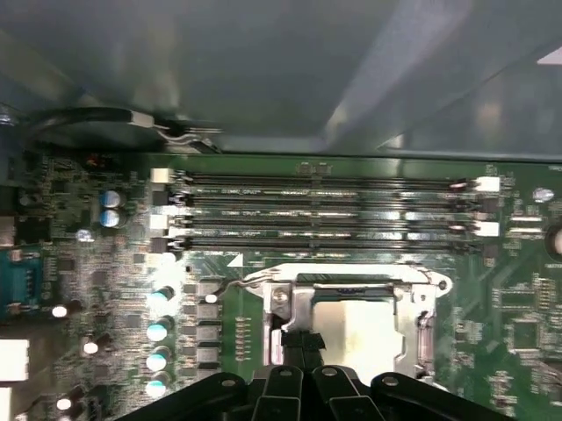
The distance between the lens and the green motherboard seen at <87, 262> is 17 cm.
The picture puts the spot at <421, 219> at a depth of 17 cm.
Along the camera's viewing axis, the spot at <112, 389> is 17 cm out.
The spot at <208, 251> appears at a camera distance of 17 cm.
